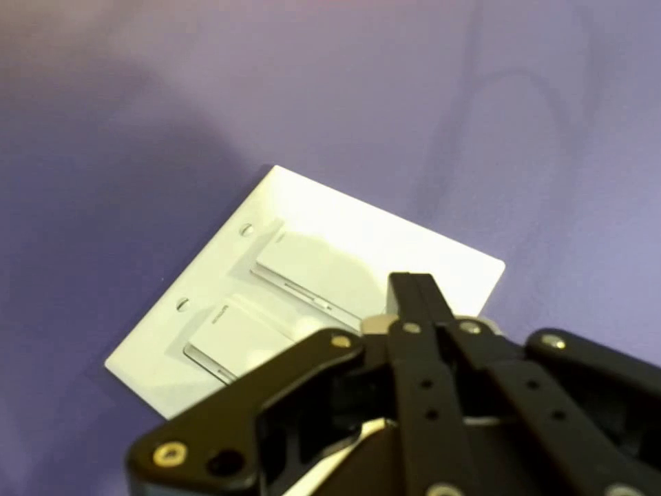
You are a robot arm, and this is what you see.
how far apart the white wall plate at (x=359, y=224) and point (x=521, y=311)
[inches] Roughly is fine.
3 in.
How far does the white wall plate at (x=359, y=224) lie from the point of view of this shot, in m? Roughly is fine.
0.23 m.
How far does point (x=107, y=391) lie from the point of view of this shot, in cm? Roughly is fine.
21 cm.
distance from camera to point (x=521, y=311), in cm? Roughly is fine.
20 cm.
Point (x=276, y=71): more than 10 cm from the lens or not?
Yes.
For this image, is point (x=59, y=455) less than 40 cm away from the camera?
Yes.
